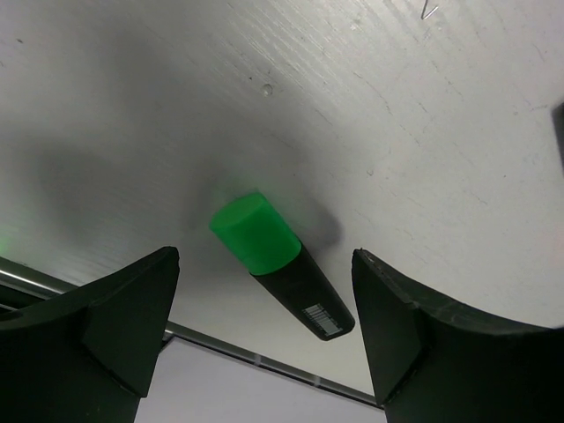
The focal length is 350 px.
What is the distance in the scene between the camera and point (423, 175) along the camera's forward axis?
0.14m

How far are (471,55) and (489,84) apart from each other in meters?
0.01

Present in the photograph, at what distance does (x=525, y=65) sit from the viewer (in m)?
0.12

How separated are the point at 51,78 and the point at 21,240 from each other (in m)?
0.08

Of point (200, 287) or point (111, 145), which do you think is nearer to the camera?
point (111, 145)

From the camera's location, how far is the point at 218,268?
0.17 metres

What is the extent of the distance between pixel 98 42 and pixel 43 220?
80 mm

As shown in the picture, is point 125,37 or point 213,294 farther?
point 213,294

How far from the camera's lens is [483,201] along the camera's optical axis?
156 mm

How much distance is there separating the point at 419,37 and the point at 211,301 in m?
0.15

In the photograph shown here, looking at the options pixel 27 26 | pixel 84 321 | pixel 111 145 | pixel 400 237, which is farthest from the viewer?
pixel 400 237

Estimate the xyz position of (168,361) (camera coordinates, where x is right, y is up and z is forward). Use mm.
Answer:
(-65, -89, 209)

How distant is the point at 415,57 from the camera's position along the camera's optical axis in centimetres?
11.5

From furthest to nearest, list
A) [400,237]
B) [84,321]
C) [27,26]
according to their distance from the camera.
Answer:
[400,237] → [27,26] → [84,321]

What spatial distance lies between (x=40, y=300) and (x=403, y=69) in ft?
0.63

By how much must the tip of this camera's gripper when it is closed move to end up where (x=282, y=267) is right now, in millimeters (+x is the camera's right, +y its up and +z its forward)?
(8, -6, 1)

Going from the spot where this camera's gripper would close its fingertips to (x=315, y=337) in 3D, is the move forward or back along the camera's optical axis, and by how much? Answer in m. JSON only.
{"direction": "forward", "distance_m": 0.063}

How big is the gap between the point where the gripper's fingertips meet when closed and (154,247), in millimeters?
51

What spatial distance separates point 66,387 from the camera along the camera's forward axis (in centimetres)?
7.3

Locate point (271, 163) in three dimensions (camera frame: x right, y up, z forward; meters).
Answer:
(-0.001, 0.020, 0.136)

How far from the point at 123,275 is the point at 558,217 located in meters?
0.19

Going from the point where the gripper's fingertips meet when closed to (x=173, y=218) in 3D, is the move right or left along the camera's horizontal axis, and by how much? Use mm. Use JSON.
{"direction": "left", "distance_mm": 38}

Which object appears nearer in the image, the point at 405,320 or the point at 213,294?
the point at 405,320

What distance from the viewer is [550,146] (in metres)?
0.14

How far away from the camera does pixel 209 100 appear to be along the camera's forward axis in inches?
4.68

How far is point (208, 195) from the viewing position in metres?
0.14

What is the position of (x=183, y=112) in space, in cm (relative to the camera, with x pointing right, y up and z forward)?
(-3.2, 3.6, 12.1)
